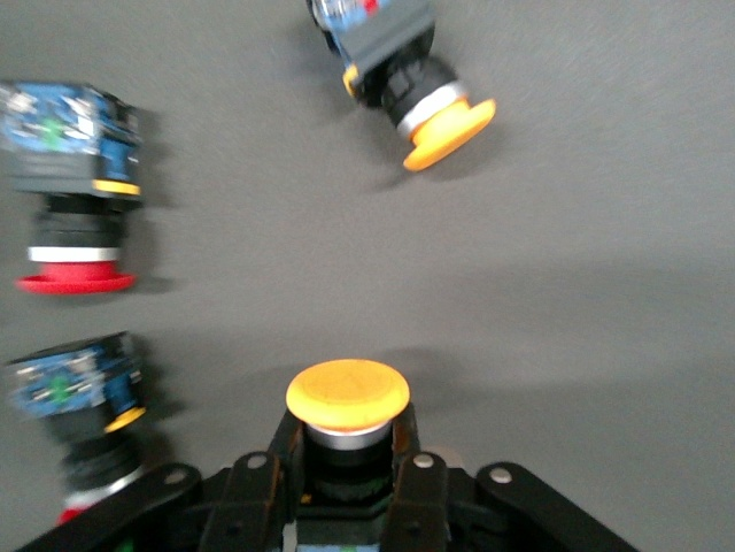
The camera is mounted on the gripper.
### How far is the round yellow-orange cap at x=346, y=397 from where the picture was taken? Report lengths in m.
0.139 metres

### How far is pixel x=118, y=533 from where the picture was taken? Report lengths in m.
0.091 metres

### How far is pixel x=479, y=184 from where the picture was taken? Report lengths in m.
0.189 metres

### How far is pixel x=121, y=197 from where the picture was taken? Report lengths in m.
0.173 metres

